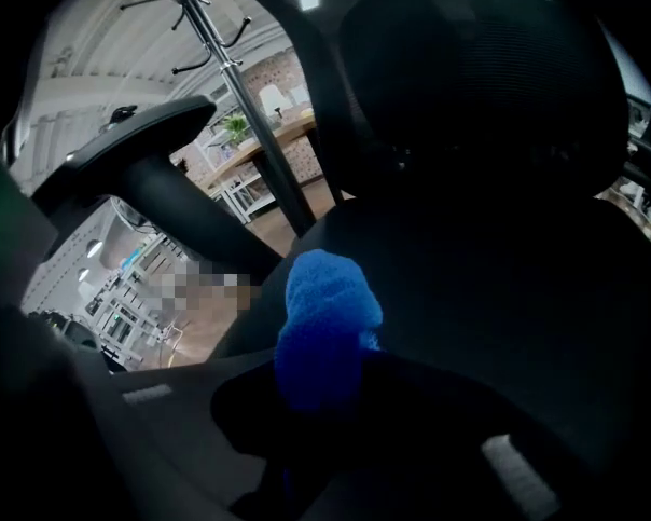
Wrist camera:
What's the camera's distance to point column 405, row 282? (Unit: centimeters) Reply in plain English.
Estimated at 12.3 centimeters.
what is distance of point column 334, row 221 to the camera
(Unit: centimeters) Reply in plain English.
The depth is 23.7 centimeters.
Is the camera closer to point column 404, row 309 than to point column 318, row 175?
Yes
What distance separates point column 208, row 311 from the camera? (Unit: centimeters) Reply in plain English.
I'd estimate 113.6 centimeters.
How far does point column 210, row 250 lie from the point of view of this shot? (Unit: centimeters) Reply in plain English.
I'd estimate 14.8 centimeters.
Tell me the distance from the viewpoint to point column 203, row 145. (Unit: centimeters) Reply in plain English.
202.7 centimeters, roughly.
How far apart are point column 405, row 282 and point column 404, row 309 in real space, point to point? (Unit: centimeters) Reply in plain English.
That's roughly 2.5 centimeters.
